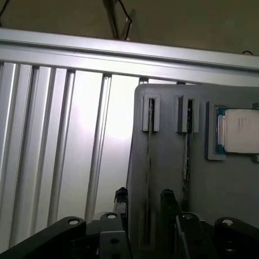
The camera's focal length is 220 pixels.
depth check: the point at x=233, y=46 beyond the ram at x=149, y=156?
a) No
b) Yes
b)
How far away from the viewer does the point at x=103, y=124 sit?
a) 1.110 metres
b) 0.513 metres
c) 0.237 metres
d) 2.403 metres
c)
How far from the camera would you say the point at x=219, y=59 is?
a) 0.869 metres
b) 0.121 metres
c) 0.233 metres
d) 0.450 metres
c)
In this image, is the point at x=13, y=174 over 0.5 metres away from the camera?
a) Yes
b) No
b)
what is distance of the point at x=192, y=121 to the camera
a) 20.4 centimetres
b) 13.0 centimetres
a)
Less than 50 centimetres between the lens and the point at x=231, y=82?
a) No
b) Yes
b)
